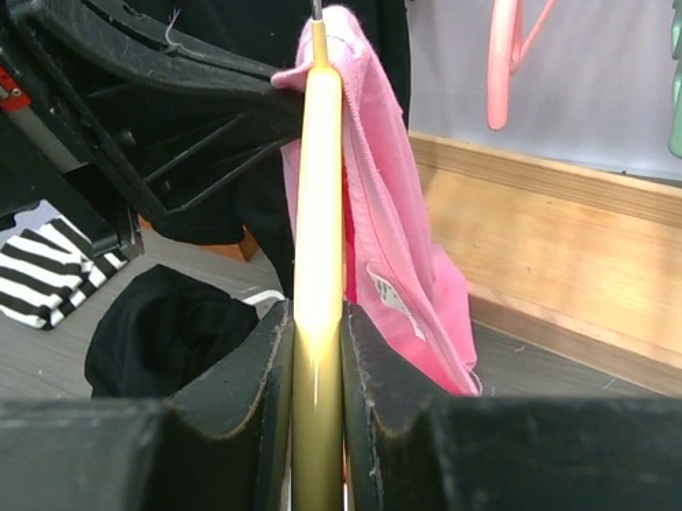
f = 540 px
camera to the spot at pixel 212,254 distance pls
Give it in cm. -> 76.3 centimeters
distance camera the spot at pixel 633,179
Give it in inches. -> 25.4 inches
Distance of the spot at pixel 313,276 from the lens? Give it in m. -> 0.130 meters
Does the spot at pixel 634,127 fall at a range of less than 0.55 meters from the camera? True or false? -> False
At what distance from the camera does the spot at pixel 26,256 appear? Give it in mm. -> 808 millimeters
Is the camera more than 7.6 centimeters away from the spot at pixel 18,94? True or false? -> True
